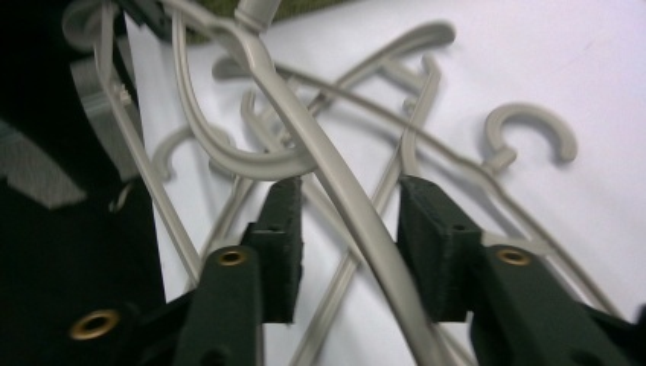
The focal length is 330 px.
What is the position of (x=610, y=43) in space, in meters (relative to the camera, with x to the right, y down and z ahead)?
(0.261, -0.126, 0.298)

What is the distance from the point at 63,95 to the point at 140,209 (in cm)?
18.8

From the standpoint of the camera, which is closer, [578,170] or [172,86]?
[578,170]

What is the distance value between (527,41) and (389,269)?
0.323m

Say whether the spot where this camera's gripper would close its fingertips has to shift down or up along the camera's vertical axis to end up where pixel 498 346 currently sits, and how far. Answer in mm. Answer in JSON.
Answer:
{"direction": "down", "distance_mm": 24}

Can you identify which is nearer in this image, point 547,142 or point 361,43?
point 547,142

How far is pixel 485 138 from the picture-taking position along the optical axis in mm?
255

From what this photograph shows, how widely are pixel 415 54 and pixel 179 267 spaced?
0.271 metres

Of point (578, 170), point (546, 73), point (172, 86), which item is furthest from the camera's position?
point (172, 86)

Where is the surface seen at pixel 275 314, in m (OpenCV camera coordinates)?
(-0.011, 0.031, 0.078)

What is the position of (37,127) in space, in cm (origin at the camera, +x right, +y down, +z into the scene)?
(-35.8, -6.9, 41.3)

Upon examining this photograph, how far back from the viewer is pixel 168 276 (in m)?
0.218

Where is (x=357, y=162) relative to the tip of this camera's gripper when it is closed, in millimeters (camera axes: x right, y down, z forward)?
(18, -22, 141)

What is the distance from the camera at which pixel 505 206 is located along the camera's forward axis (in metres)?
0.216

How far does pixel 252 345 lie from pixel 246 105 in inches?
9.35

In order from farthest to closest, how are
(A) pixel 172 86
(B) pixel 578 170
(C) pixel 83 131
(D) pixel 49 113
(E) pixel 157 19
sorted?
(C) pixel 83 131 > (D) pixel 49 113 > (A) pixel 172 86 > (B) pixel 578 170 > (E) pixel 157 19

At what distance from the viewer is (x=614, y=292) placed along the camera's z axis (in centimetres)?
19.1

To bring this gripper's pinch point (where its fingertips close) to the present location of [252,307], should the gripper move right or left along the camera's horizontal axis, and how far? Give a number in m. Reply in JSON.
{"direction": "left", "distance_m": 0.021}

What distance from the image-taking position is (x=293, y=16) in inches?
13.92

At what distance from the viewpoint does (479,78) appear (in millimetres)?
289

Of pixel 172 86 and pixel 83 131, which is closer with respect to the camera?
pixel 172 86

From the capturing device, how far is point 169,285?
21.4 cm

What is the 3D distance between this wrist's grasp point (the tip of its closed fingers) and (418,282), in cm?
3.5

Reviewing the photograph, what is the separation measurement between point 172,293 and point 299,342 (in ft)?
0.287

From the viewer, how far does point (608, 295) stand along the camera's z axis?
19.0 cm

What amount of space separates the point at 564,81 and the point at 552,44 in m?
0.049

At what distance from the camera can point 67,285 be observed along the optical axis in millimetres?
252
